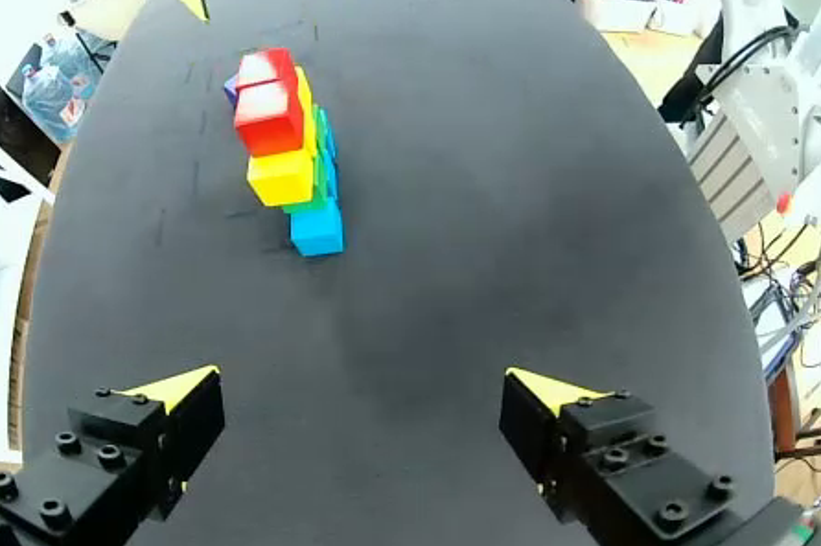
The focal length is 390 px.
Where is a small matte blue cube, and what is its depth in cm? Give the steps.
Position in the image: (315, 232)
Opposite edges: (292, 232), (341, 224)
Size in pixels = √((341 − 292)² + (232 − 224)²) = 50 px
Real size ≈ 3.3 cm
Depth = focal length × real size / size in pixels = 390 × 3.3 / 50 = 25.7 cm
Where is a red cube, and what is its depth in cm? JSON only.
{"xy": [271, 122], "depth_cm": 19.1}
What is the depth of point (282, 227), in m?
0.296
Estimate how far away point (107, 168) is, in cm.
36.5
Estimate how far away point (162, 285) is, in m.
0.287
